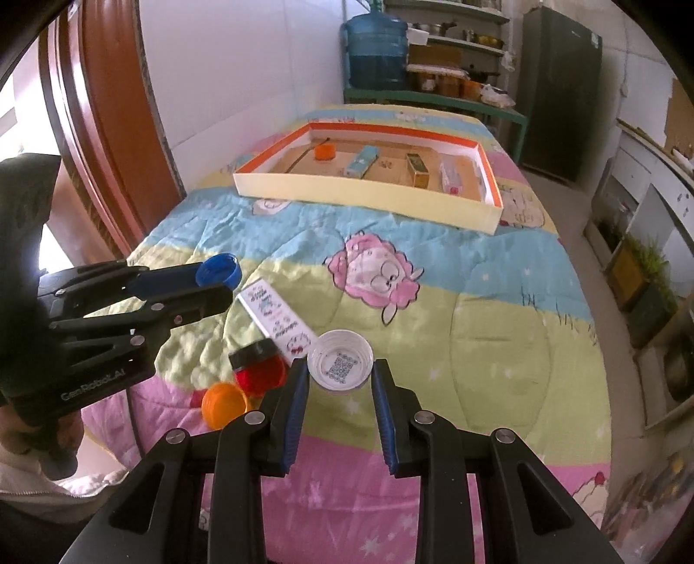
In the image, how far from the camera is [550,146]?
1.359 m

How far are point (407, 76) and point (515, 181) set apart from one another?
945 millimetres

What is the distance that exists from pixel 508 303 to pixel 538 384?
0.070 metres

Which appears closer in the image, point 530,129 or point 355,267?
point 355,267

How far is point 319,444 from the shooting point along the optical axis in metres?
0.130

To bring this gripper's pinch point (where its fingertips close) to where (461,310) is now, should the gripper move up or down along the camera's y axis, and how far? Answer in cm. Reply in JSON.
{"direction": "up", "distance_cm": 2.6}

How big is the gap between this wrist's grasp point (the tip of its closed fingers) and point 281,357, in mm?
44

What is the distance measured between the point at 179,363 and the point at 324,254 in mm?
146

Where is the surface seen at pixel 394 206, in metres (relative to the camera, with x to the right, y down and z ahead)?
(0.052, -0.088, 0.251)

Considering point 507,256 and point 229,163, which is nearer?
point 507,256

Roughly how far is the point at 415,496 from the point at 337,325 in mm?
119

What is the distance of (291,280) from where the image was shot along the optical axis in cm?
20.8

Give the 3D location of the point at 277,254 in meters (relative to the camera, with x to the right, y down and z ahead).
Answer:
(-0.057, -0.037, 0.228)

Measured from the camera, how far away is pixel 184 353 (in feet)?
0.554

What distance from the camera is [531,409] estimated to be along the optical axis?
0.129 metres

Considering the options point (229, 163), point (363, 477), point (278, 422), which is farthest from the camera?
point (229, 163)

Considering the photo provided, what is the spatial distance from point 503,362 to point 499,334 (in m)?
0.022

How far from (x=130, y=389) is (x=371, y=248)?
23.1 centimetres

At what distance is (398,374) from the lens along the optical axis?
6.07 inches

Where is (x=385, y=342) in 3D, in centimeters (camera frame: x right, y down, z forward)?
(2.8, 3.0, 16.8)

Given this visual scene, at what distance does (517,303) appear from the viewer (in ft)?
0.596

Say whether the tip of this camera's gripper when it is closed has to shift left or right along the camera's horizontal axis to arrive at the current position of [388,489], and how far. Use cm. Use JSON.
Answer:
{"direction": "right", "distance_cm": 2.3}

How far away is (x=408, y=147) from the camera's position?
0.380 m

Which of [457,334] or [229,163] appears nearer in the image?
[457,334]

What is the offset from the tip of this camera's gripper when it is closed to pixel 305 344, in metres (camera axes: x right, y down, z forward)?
(-0.023, -0.008, 0.030)

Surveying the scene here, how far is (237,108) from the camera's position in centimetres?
38.0

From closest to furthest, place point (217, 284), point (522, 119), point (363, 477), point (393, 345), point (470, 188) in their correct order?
point (363, 477)
point (217, 284)
point (393, 345)
point (470, 188)
point (522, 119)
